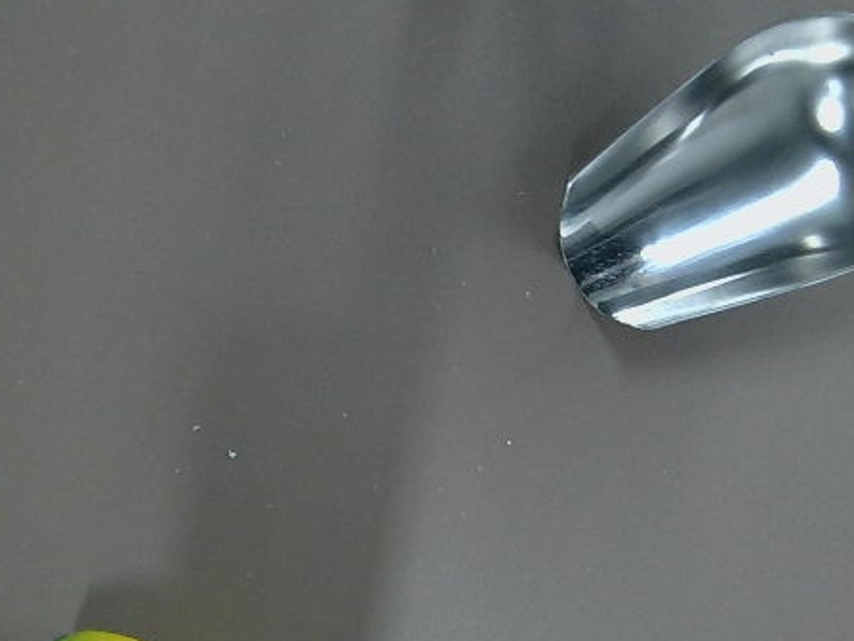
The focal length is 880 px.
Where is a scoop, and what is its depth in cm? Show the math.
Pixel: (801, 159)
Endpoints: (772, 29), (847, 271)
Size in the image = √((847 − 772)² + (271 − 29)²) = 253 px
Actual size ≈ 9.6 cm
Distance = focal length × actual size ÷ size in the image = 880 × 9.6 ÷ 253 = 33.4 cm
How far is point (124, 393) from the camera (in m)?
0.382
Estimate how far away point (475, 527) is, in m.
0.371
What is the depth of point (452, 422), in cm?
37.3
